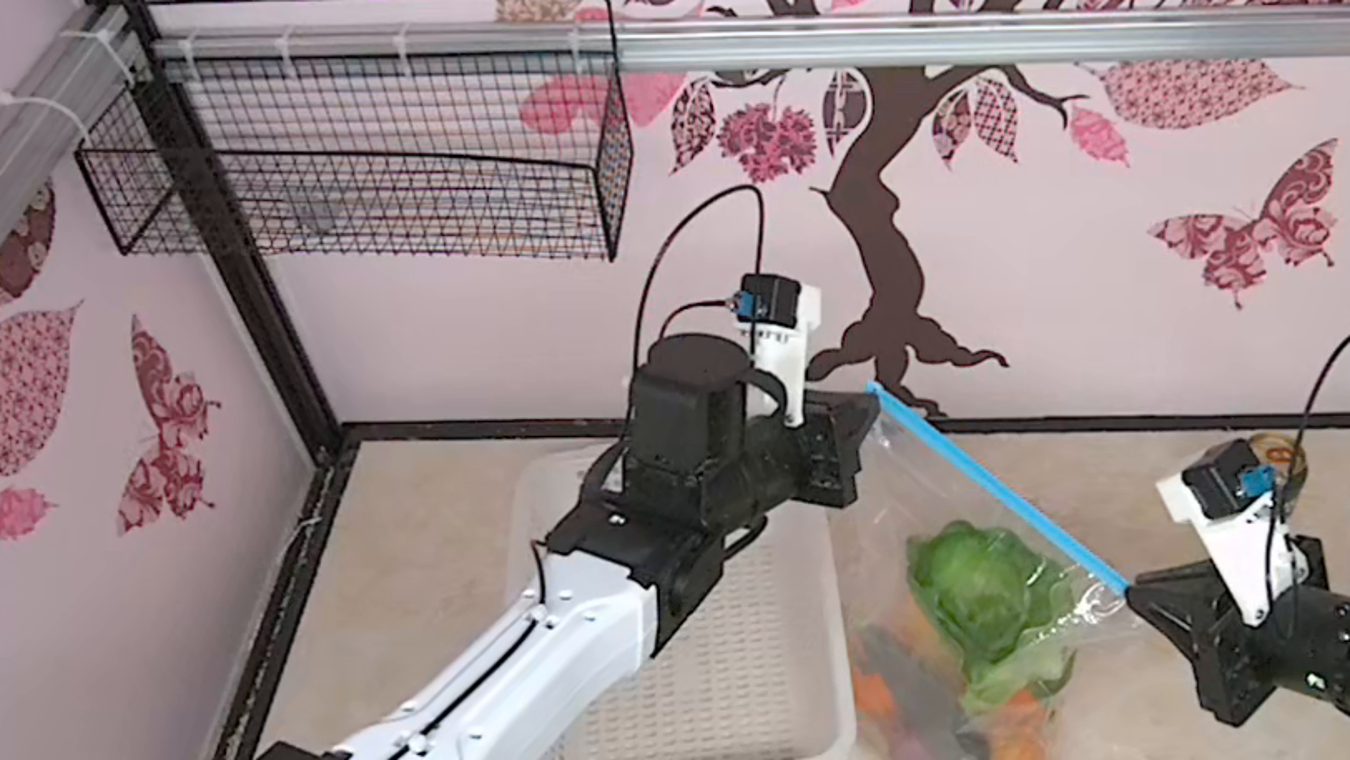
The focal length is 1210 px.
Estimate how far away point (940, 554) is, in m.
0.830
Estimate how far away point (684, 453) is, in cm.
65.8
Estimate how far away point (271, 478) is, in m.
1.207
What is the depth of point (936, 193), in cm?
109.2
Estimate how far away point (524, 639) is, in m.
0.570
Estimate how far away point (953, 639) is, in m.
0.801
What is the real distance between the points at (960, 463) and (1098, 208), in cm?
41.3
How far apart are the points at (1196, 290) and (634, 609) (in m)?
0.770
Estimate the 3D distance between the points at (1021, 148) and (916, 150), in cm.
9.2
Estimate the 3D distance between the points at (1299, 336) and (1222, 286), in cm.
10.0
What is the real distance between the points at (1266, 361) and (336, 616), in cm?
93.8
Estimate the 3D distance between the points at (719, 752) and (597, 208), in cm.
44.1
